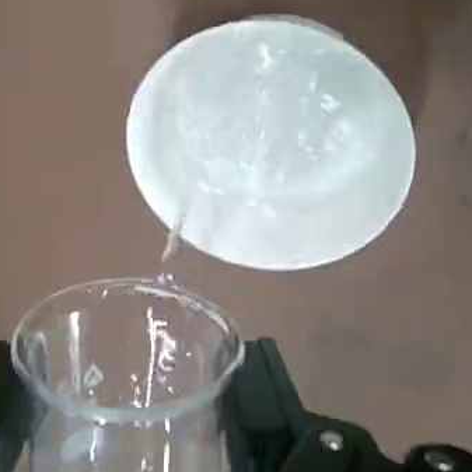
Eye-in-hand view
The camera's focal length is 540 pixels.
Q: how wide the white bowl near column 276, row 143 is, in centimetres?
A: 11.7 centimetres
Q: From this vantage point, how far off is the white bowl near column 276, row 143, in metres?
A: 0.237 metres
